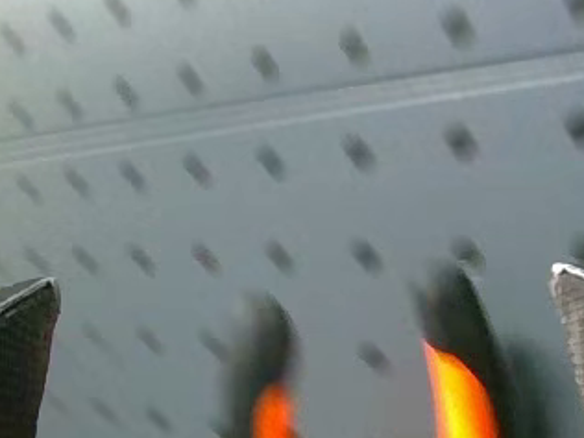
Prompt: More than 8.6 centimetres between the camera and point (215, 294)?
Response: Yep

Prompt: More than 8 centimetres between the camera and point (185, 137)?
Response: Yep

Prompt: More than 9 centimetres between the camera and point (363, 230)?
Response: Yep

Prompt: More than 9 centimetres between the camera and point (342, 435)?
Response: Yep

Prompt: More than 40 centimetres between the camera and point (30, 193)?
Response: Nope

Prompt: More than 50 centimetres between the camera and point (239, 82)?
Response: Nope

